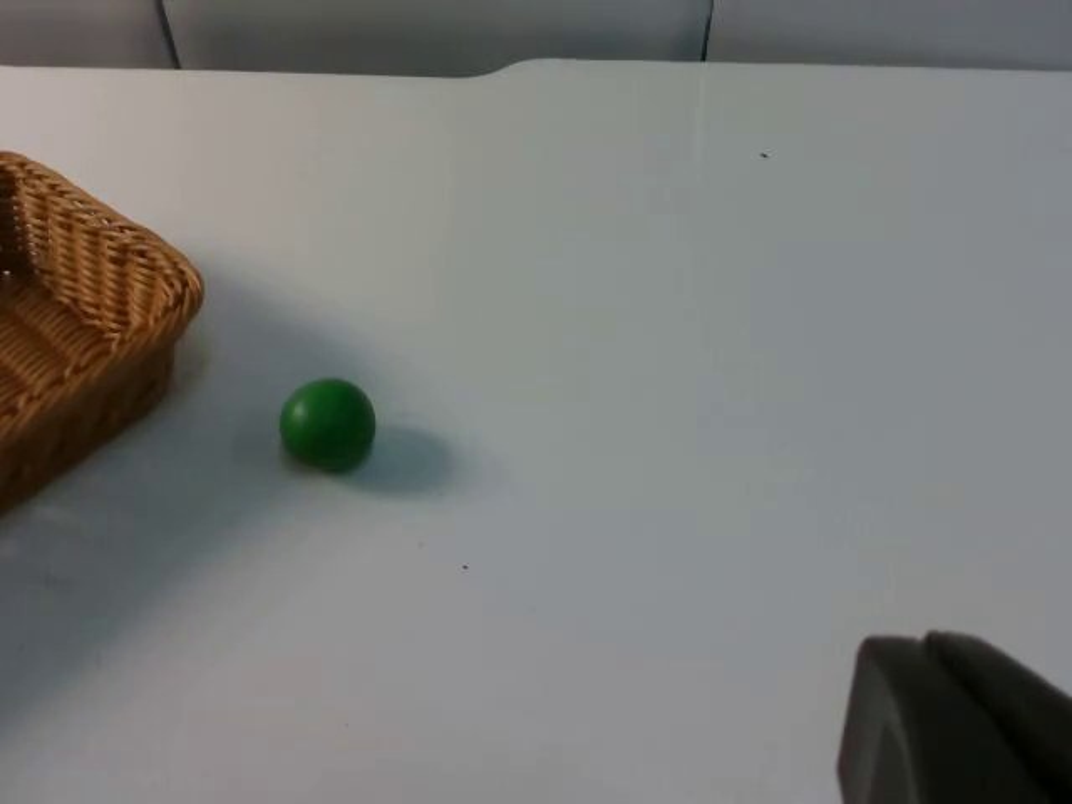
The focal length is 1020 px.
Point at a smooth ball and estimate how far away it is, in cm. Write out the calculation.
Location: (329, 417)
Opposite edges: (280, 425), (374, 425)
Span in the image = 374 - 280 = 94 px
True span ≈ 4.4 cm
Distance from the camera = focal length * true span / span in the image = 1020 * 4.4 / 94 = 47.7 cm
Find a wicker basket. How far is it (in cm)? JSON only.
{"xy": [97, 297], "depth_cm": 54.5}
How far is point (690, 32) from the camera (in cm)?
77.6
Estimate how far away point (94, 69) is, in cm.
75.1
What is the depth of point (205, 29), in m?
0.791
